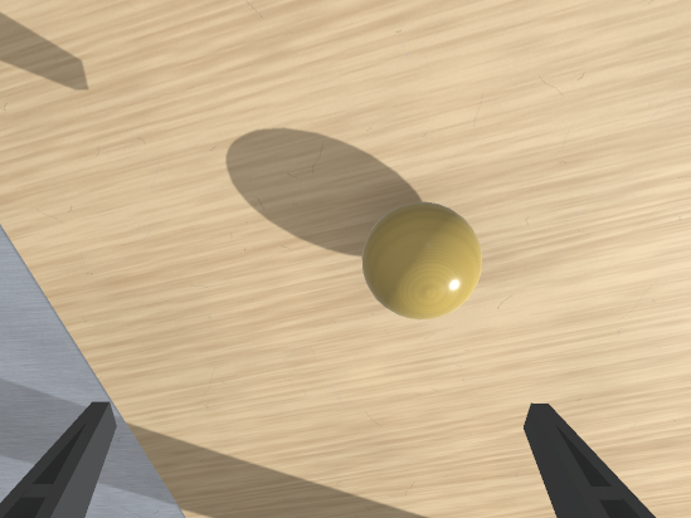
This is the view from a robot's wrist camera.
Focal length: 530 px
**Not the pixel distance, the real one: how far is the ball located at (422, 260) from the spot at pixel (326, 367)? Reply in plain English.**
The distance is about 8.9 centimetres.

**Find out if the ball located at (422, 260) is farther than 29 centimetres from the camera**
no

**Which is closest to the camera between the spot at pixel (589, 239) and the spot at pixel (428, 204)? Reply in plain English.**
The spot at pixel (428, 204).

